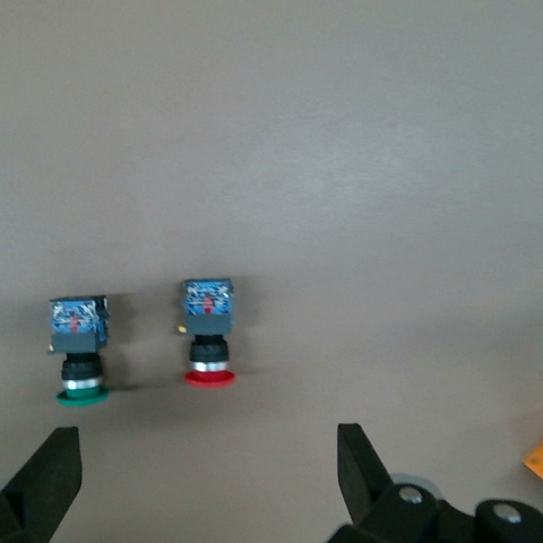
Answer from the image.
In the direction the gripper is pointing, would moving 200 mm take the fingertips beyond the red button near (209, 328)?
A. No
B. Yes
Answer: B
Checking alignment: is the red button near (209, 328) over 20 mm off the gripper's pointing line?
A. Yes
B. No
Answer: B
